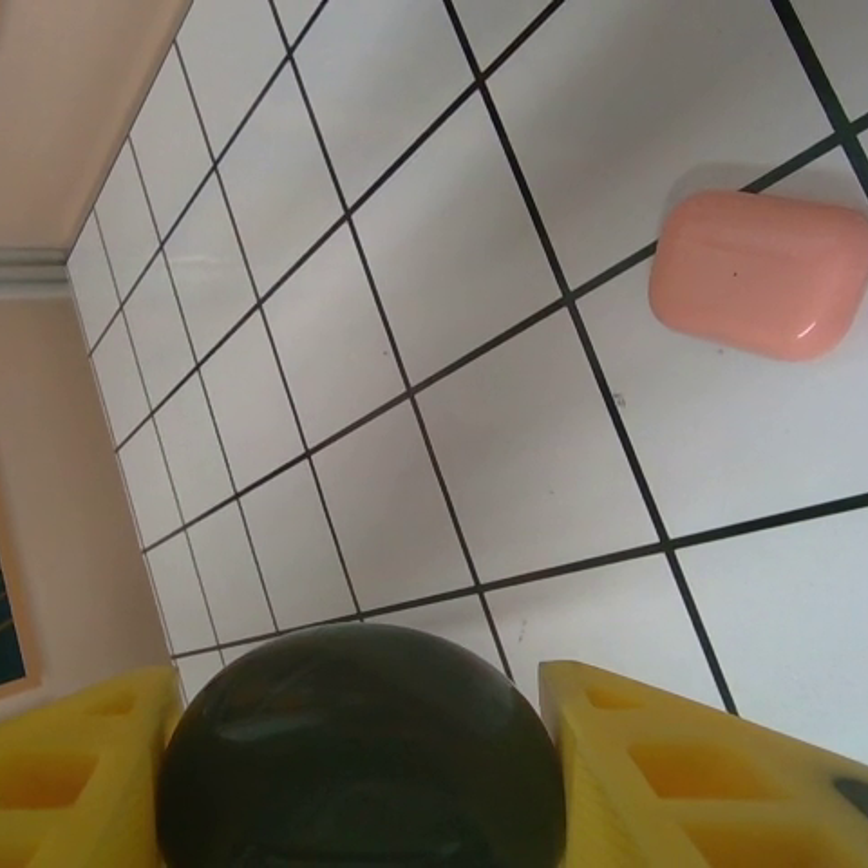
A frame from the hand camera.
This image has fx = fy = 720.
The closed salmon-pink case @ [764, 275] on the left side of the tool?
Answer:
no
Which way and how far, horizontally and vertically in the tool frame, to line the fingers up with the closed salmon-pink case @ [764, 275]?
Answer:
right 11.8 cm / up 2.4 cm
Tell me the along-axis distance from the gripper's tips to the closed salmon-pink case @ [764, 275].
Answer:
~13.6 cm
